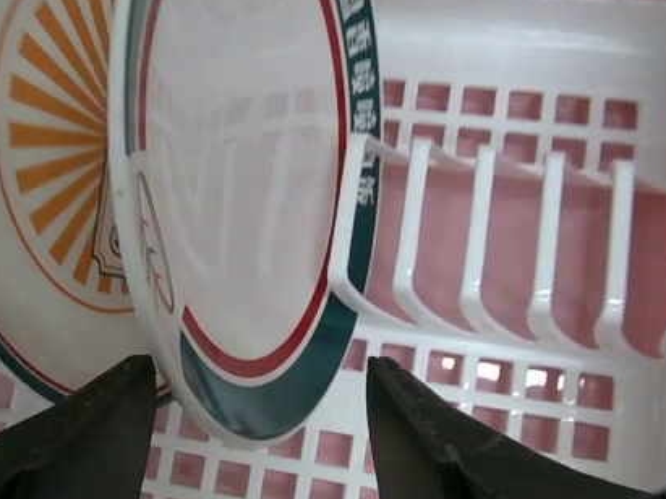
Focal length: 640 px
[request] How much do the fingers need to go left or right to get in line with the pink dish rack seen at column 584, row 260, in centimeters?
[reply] About 12.7 centimeters to the right, I think.
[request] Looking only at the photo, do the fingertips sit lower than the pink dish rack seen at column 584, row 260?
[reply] Yes.
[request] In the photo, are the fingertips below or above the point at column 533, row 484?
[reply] The fingertips appear above the point at column 533, row 484 in the photo.
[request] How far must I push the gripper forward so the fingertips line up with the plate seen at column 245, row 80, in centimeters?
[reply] Estimated 7.7 centimeters.
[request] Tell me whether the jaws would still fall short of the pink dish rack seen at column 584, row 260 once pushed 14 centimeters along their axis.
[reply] no
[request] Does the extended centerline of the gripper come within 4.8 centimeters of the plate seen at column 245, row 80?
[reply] yes
